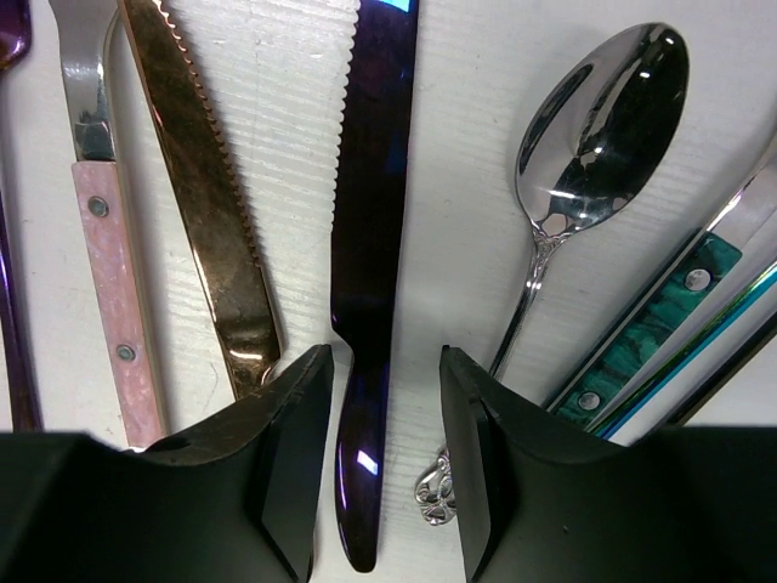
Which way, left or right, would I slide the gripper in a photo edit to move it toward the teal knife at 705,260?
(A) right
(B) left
(A) right
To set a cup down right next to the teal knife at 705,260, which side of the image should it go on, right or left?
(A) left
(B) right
(B) right
